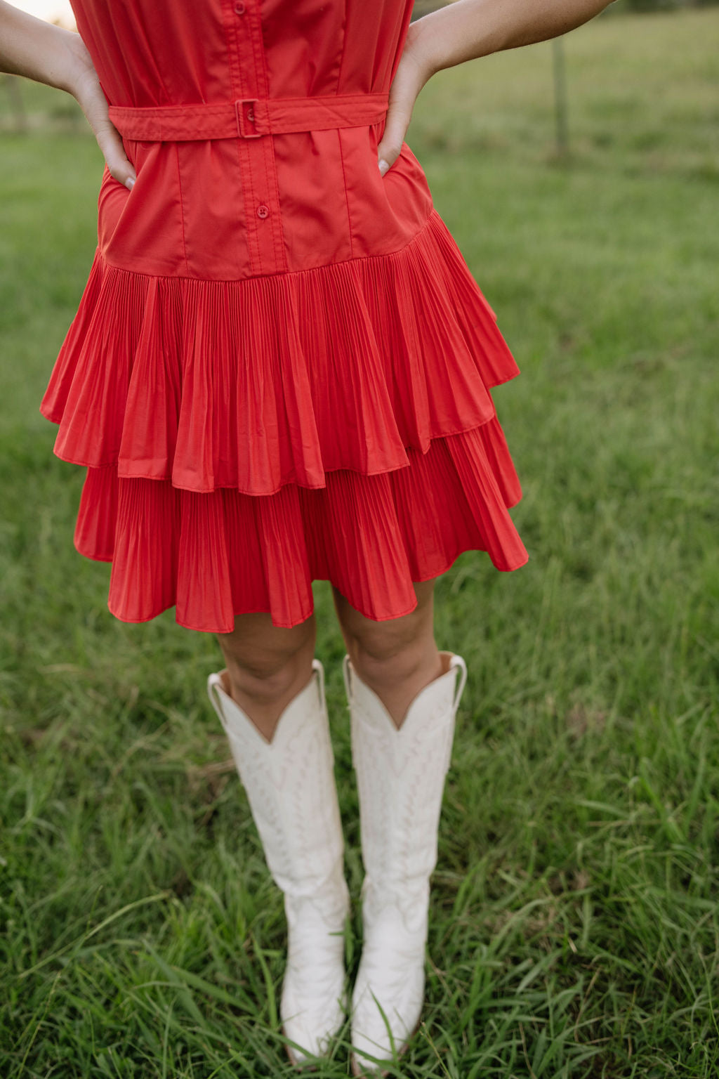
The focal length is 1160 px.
Estimate the real-world distance between the lower ruffle tier seen at (301, 537) and the spot at (295, 835). Report lengths in inches.
About 16.1 in.
The lower ruffle tier seen at (301, 537) — depth, in inches?
About 47.5 in.
From where this photo was taken, how far away is the pleated ruffle tier seen at (286, 434), in inches?
Looks like 45.1 in.
need distance the pleated ruffle tier seen at (286, 434) to the red fabric belt seen at (249, 116)
Report lengths in inches.
They're about 11.7 in apart.
So how far away from us is the spot at (413, 500) in this picture, in inches?
Roughly 48.3 in from the viewpoint.
Roughly how far is the spot at (413, 500) from the spot at (280, 441) in the actual scene, in inches?
Best guess: 6.6 in.
What distance is the red fabric belt seen at (249, 116) from the camera at, in inches?
It's about 41.9 in away.
